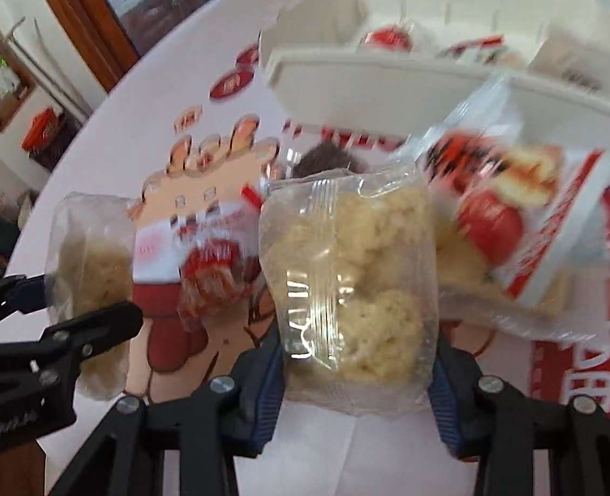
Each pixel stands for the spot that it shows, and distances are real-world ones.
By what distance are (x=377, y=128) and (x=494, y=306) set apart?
158 mm

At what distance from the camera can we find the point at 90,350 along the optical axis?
0.348 ft

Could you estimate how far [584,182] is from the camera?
0.120m

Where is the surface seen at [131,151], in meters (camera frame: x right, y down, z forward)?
(-0.216, -0.113, 0.351)

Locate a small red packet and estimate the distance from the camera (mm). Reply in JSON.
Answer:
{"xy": [214, 263], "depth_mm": 203}

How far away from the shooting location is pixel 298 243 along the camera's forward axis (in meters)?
0.115

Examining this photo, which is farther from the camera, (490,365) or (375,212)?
(490,365)

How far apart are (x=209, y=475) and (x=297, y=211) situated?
0.091 metres

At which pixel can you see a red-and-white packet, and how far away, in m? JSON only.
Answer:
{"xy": [521, 209], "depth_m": 0.130}

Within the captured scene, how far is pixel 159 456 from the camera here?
0.071 meters

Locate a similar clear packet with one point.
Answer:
(354, 290)

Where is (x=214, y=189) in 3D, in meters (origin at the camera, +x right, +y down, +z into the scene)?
(-0.079, -0.049, 0.276)

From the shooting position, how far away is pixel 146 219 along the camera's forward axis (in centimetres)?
28.5

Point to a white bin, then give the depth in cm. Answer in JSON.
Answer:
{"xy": [354, 85], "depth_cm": 20.6}

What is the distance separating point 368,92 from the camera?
0.680ft

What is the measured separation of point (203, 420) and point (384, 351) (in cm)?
5.6

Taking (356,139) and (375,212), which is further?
(356,139)

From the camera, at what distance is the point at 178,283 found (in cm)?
24.4

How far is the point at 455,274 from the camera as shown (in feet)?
0.541

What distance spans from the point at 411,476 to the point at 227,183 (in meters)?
0.255

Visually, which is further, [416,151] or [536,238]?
[416,151]
